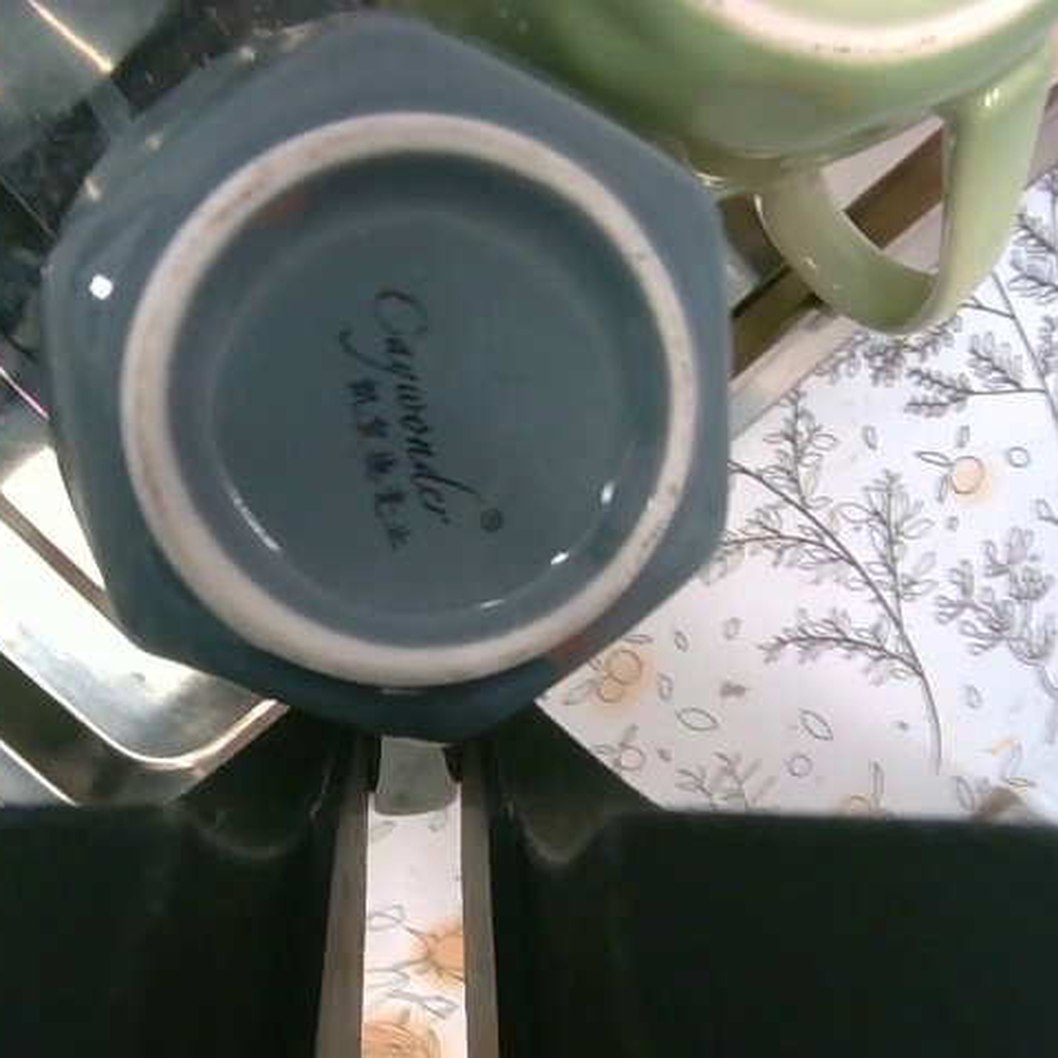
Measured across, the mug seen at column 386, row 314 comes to 2.3 in.
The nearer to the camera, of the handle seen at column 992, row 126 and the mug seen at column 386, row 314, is the mug.
